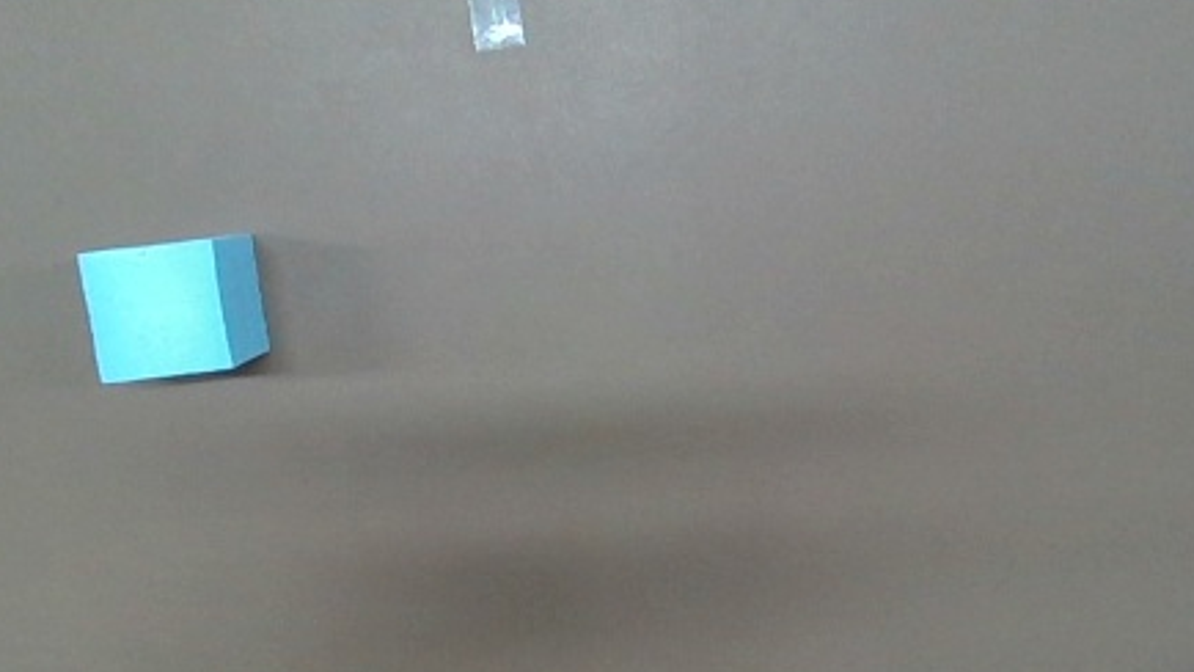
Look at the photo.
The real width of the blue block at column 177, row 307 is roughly 7.6 cm.
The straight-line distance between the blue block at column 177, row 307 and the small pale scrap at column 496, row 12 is 20.2 cm.
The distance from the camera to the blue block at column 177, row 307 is 47.5 cm.
